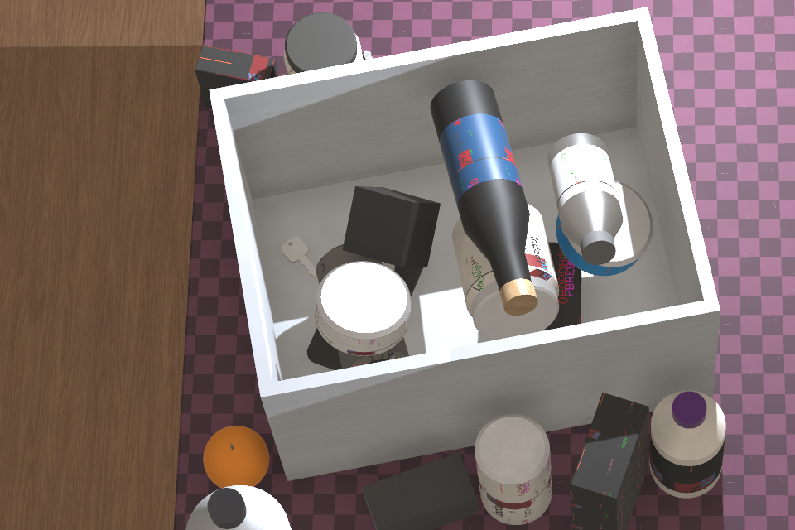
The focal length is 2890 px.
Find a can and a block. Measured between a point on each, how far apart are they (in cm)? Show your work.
Can: pixel (363, 308), depth ≈ 256.8 cm
Block: pixel (391, 227), depth ≈ 259.7 cm
Difference in the image plane ≈ 7.7 cm
Depth difference = 259.7 - 256.8 = 2.9 cm
Total distance = √(difference in the image plane² + depth difference²) = √(7.7² + 2.9²) = 8.2 cm
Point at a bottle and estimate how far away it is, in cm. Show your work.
Pixel: (585, 195)
Edge pixels: (557, 205), (616, 192)
Size in pixels = √((616 - 557)² + (205 - 192)²) = 60 px
Physical size ≈ 5.4 cm
Depth = focal length × physical size / size in pixels = 2890 × 5.4 / 60 = 260.1 cm
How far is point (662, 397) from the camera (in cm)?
263.9
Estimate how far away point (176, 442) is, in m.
3.432
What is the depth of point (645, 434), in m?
2.535
